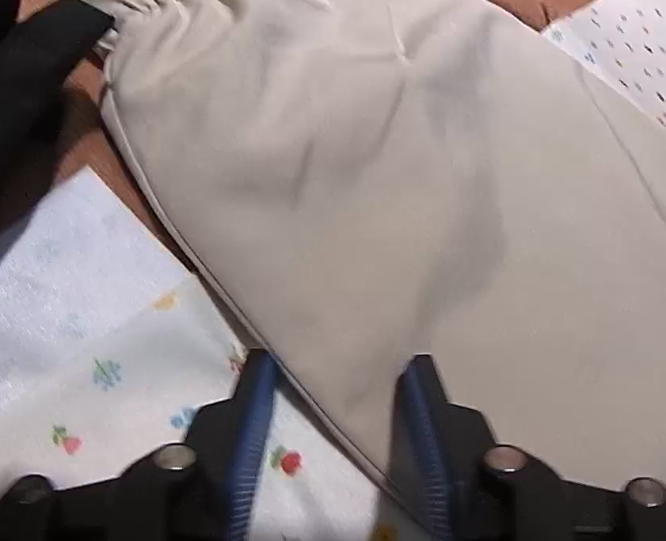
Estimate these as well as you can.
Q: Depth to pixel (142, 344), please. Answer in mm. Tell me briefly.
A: Pixel (142, 344) has a depth from the camera of 110 mm.
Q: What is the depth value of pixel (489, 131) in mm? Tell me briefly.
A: The z-distance from the camera to pixel (489, 131) is 160 mm.
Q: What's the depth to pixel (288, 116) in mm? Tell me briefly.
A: The photo places pixel (288, 116) at a depth of 134 mm.
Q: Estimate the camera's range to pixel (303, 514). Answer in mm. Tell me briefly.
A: The distance from the camera to pixel (303, 514) is 106 mm.
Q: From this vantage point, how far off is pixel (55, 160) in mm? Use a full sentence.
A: In this image, the depth of pixel (55, 160) is roughly 121 mm.
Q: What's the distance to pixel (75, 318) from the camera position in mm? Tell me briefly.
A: The distance from the camera to pixel (75, 318) is 108 mm.
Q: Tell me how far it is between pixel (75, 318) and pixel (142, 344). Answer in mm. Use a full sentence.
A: Measured point to point, pixel (75, 318) and pixel (142, 344) are 19 mm apart.
